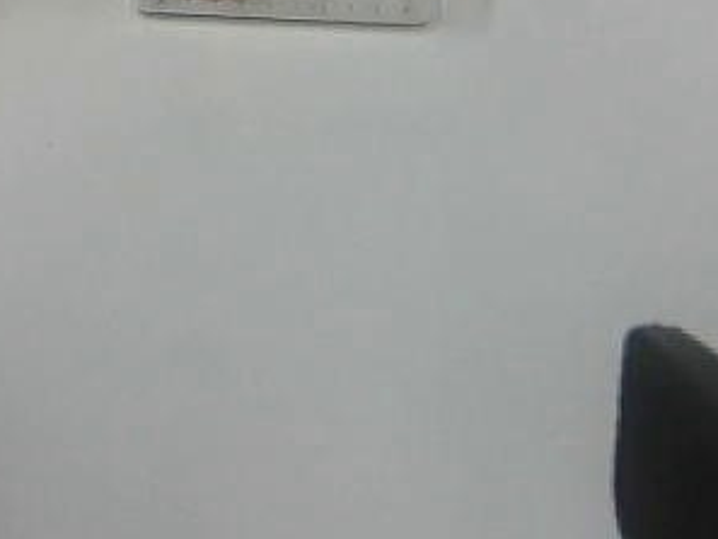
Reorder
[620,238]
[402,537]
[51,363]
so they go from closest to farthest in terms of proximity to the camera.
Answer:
1. [402,537]
2. [51,363]
3. [620,238]

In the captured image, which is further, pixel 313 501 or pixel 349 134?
pixel 349 134

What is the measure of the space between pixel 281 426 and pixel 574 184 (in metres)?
0.134

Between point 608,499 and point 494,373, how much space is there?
49 mm

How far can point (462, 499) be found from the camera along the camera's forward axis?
1.201 ft

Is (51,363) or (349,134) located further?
(349,134)

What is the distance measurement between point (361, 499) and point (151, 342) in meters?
0.084

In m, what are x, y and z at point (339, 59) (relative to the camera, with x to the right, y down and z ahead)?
(-0.007, -0.080, 0.456)

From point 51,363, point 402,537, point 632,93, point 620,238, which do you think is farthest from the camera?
point 632,93

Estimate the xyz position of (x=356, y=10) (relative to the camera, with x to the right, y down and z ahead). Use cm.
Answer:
(-0.1, -10.0, 46.1)

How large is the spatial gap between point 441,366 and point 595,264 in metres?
0.065

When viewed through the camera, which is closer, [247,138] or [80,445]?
[80,445]

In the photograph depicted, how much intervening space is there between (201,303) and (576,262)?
4.90 inches

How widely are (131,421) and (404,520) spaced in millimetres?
88

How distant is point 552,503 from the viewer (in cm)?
36.6

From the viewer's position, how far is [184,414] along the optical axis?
1.243ft

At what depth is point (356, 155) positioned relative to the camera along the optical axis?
43.2 centimetres

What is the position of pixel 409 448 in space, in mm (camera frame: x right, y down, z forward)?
(15, 53, 374)

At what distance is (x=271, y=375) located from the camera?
0.386 m

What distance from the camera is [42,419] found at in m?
0.377

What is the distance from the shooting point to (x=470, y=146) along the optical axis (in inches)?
17.10

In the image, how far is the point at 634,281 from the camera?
0.406 m

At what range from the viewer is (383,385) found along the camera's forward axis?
384 mm
